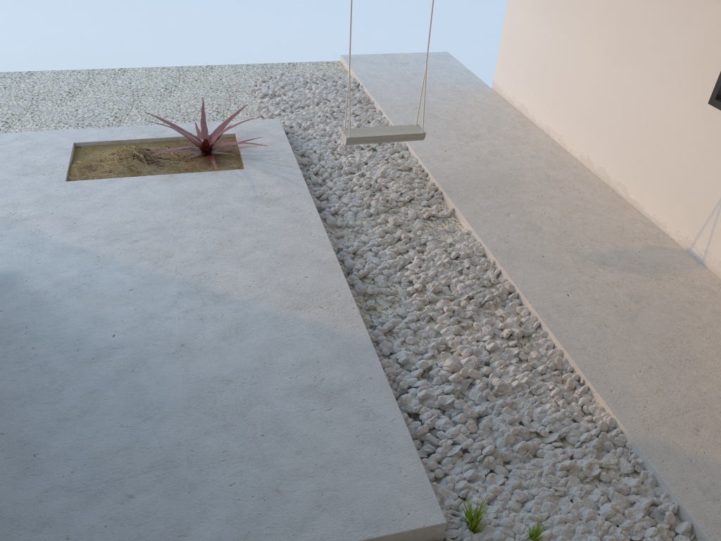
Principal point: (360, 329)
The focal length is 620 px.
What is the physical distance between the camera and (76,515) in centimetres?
191

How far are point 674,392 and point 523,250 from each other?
1.11 m

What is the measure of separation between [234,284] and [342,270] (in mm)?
575

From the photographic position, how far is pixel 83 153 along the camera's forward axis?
12.8 ft

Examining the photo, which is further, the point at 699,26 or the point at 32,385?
the point at 699,26

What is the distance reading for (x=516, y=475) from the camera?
220 cm

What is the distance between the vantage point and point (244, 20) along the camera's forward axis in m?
9.26

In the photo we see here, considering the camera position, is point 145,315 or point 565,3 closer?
point 145,315

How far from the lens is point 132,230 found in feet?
10.4

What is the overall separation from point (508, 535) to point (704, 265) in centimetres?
210

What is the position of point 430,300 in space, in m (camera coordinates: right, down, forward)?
(0.34, -0.14, 3.00)

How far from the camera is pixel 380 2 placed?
34.6 feet

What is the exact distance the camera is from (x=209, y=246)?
10.2ft

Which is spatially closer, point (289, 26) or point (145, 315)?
point (145, 315)

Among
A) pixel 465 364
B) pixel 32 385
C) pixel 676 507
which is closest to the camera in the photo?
pixel 676 507

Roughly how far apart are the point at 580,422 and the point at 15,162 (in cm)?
347

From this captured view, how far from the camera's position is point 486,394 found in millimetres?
2458

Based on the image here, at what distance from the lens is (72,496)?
1957 millimetres

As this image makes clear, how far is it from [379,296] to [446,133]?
201 cm

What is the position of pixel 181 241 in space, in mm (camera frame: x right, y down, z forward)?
(-902, -443, 3128)

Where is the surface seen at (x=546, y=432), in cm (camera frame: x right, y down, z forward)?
(71, 39, 236)

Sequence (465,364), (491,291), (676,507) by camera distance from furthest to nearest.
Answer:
(491,291)
(465,364)
(676,507)

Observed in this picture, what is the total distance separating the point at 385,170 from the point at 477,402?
208cm
